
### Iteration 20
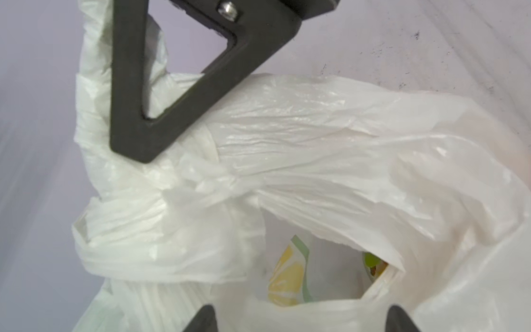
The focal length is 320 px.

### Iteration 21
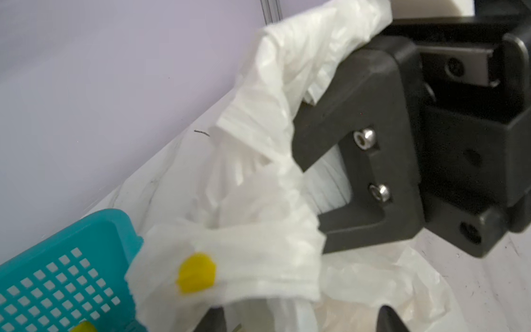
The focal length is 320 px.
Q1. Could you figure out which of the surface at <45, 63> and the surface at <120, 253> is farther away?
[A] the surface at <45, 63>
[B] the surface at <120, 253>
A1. A

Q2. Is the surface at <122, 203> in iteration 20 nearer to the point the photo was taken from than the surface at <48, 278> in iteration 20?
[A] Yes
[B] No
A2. A

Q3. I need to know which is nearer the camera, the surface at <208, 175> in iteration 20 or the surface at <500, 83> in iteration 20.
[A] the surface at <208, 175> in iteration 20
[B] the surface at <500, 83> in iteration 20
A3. A

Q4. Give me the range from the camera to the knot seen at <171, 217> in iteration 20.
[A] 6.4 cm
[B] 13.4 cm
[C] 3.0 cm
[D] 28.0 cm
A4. B

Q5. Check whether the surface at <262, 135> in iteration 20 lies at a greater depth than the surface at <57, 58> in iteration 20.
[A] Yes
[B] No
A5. B

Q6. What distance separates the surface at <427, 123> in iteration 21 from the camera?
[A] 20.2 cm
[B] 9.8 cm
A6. B

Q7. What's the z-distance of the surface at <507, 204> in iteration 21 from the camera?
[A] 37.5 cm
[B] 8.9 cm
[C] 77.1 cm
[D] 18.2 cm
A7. B

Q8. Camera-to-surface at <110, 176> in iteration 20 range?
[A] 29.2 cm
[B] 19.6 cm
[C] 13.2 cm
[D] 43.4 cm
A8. C

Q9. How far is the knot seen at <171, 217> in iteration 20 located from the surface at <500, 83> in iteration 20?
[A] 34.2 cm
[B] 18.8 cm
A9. A

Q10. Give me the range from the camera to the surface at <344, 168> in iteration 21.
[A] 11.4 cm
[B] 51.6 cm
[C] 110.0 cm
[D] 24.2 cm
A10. A

